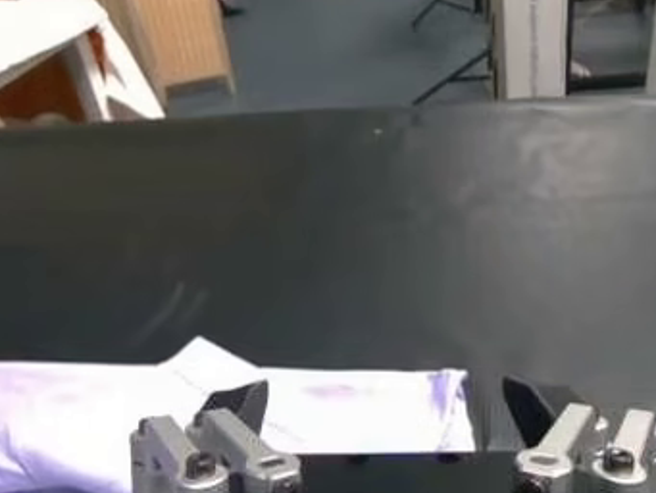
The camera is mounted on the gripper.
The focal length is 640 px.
**Tell me the distance between the point at (401, 18) and the point at (281, 72). [cm] Use a full sentence.**
From the point at (401, 18) to the point at (281, 72) it is 79.5 cm.

**From the camera, how far is the point at (401, 18)? [cm] Use a full sentence.**
The camera is separated from the point at (401, 18) by 327.8 cm.

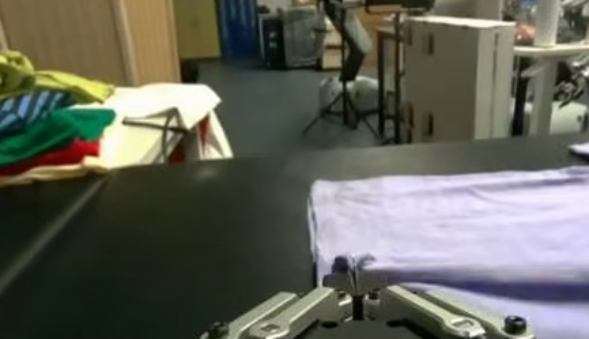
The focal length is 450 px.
**Tell me the distance between the point at (215, 278) and the point at (416, 81). [cm] Use a full sentence.**
From the point at (215, 278) to the point at (416, 81) it is 156.4 cm.

**From the camera, how far is the point at (416, 81)? [cm] Use a full sentence.**
The camera is separated from the point at (416, 81) by 174.3 cm.

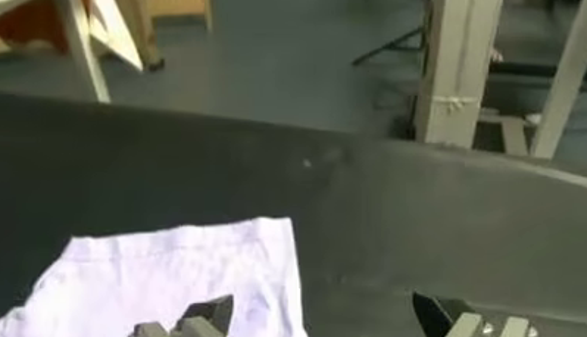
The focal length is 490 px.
**Tell me the distance between the point at (543, 224) and the point at (233, 58). [cm] Use a full sentence.**
From the point at (543, 224) to the point at (233, 58) it is 215.4 cm.

**From the camera, how far is the point at (233, 58)? [cm] Use a full sentence.**
The camera is separated from the point at (233, 58) by 235.8 cm.

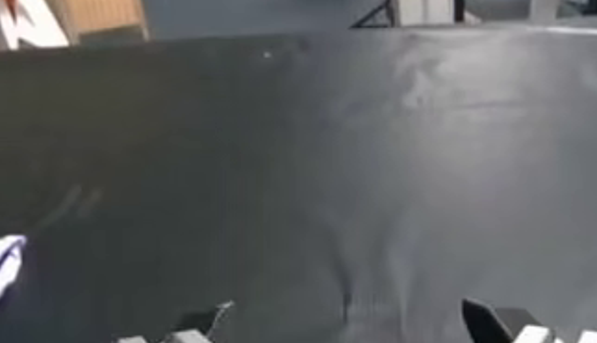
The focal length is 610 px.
**Tell me the distance between the point at (382, 204) and the point at (351, 310). [cm] Use a full sentence.**
From the point at (382, 204) to the point at (351, 310) it is 8.2 cm.

**From the camera, how far is the point at (382, 214)? [cm] Use a full sentence.**
The camera is separated from the point at (382, 214) by 34.8 cm.

